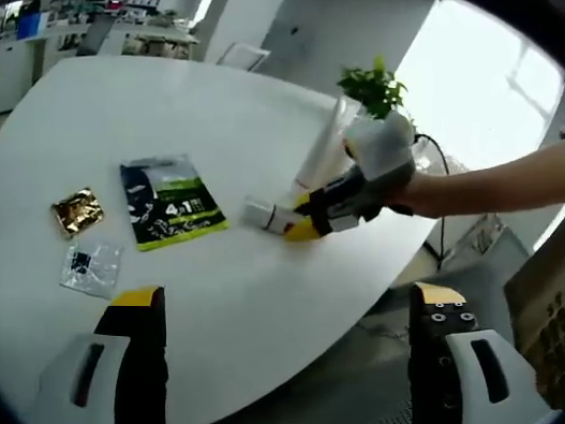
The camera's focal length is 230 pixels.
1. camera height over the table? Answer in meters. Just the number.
0.214
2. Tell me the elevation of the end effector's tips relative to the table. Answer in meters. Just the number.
0.107
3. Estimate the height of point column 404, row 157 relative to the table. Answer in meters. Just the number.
0.174
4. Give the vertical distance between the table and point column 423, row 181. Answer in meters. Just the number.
0.163
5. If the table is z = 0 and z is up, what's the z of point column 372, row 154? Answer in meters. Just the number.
0.158
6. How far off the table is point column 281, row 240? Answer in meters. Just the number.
0.000
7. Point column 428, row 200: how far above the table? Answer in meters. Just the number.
0.151
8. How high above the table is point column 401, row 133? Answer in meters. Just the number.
0.195
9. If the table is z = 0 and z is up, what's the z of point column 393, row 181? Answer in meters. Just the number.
0.145
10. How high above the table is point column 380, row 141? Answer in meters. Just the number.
0.175
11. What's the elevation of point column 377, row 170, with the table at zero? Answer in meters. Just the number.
0.147
